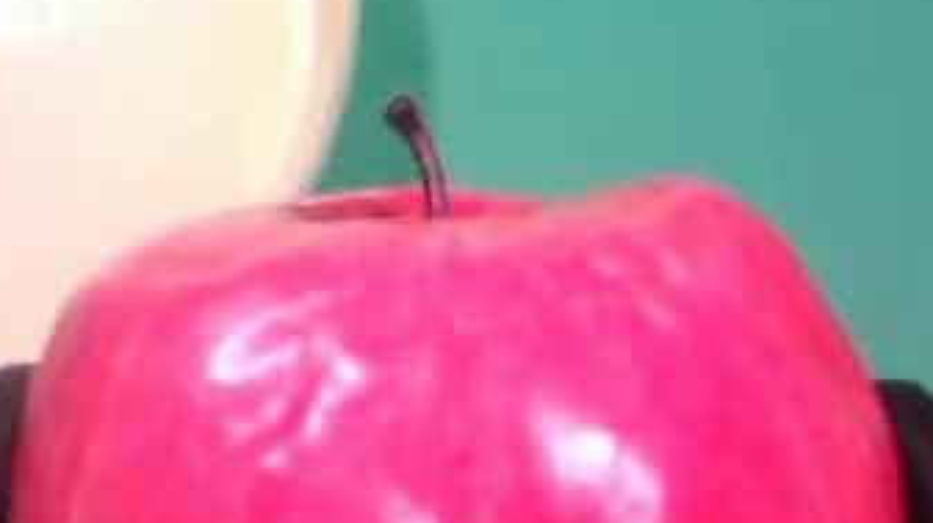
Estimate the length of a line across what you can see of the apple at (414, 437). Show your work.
Actual span: about 6.4 cm
Edge pixels: (23, 437), (892, 437)
Apparent span = 892 - 23 = 869 px
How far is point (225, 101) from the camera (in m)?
0.286
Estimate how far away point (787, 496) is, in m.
0.085
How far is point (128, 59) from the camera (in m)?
0.292
